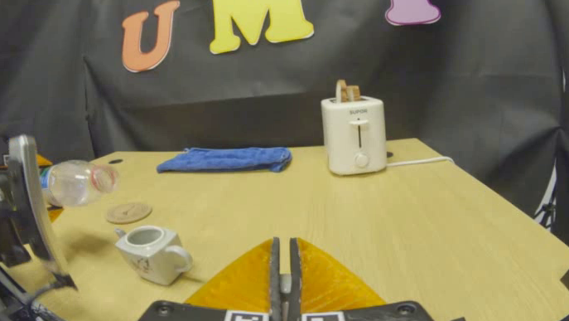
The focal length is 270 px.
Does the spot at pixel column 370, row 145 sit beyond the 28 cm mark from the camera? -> yes
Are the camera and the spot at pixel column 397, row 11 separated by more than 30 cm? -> yes
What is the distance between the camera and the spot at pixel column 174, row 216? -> 42.4 cm
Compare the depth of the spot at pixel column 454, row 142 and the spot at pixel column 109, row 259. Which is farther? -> the spot at pixel column 454, row 142
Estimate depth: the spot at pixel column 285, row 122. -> 78.4 cm
